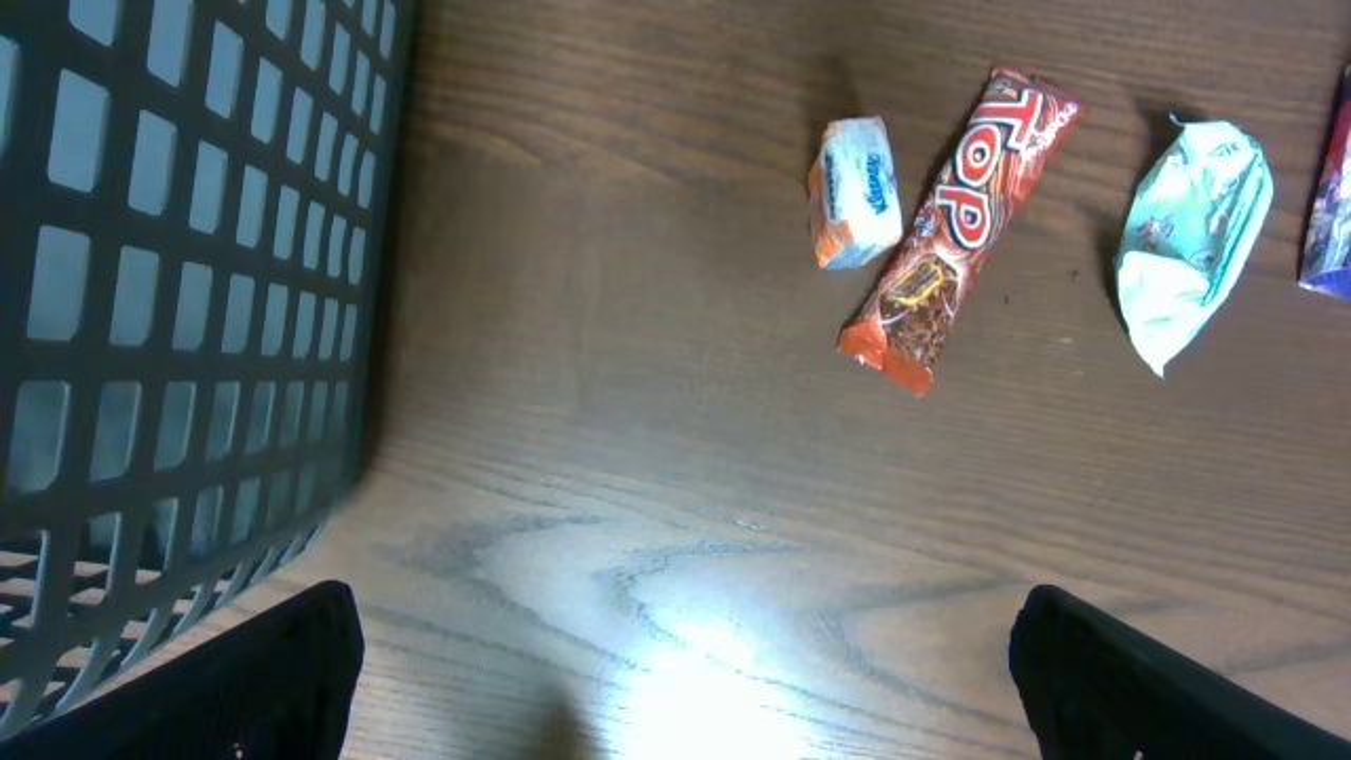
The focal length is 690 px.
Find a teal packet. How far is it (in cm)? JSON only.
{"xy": [1189, 233], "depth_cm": 32.2}
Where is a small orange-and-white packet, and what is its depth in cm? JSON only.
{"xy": [858, 191], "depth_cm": 28.7}
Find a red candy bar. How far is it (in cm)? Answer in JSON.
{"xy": [961, 222], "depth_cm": 33.8}
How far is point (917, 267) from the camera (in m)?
0.338
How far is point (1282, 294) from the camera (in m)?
0.354
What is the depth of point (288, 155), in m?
0.242
